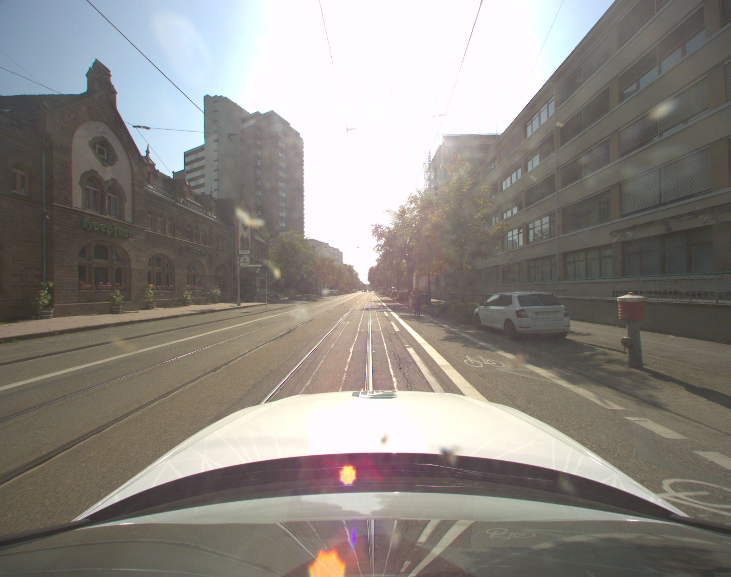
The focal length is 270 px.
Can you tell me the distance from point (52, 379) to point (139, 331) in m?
7.09

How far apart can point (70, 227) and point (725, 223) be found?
3261cm

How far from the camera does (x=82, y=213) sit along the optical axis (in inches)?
548

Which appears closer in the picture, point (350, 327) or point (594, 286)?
point (350, 327)

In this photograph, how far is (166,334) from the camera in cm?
1066

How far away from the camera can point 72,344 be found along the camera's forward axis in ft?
27.6

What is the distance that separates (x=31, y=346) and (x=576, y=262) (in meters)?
32.5

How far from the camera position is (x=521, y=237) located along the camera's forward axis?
3334 cm

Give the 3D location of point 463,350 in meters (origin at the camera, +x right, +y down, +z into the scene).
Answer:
(2.30, 1.55, 6.79)

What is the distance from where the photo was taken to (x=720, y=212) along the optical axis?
13.9 meters

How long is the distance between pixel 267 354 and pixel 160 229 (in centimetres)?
1983

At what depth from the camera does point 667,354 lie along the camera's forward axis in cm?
601

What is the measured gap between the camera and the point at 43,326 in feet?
34.2

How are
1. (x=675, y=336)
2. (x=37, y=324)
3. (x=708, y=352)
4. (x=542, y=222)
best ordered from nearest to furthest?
(x=708, y=352)
(x=675, y=336)
(x=37, y=324)
(x=542, y=222)

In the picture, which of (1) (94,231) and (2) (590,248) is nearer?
(1) (94,231)

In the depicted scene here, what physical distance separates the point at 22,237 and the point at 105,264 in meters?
3.58

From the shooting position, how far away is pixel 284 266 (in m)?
43.9

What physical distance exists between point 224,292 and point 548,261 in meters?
33.6

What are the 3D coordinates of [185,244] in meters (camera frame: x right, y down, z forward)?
(-15.17, -3.47, 22.41)

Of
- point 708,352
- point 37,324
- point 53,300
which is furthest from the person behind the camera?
point 53,300

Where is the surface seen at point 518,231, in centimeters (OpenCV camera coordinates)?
(1824, -676, 3371)

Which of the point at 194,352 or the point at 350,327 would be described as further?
the point at 350,327

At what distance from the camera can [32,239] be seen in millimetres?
12222
